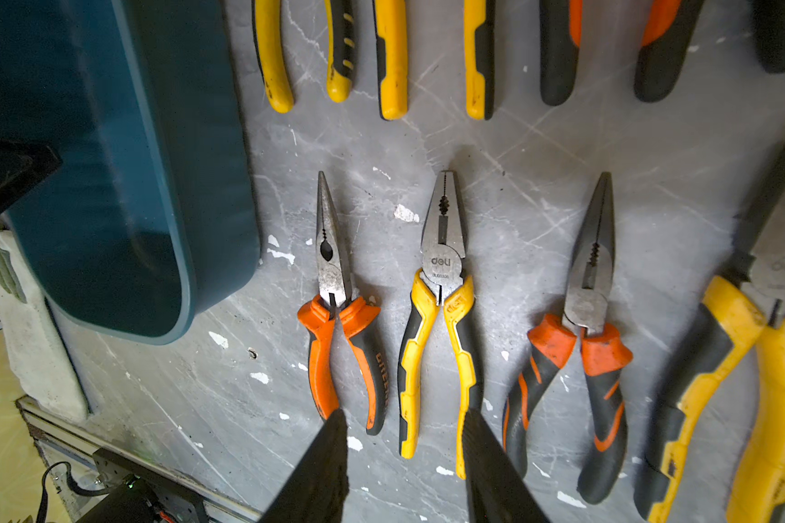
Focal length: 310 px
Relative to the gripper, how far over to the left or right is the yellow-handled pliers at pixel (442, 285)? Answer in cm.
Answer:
2.2 right
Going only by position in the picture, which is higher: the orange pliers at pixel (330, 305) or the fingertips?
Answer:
the orange pliers at pixel (330, 305)
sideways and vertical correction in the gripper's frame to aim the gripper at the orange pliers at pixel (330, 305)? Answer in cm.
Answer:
4.4 left; 2.7 down
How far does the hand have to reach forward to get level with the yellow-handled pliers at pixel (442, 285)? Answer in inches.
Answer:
3.0
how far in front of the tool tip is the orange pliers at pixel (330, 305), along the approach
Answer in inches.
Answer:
3.8
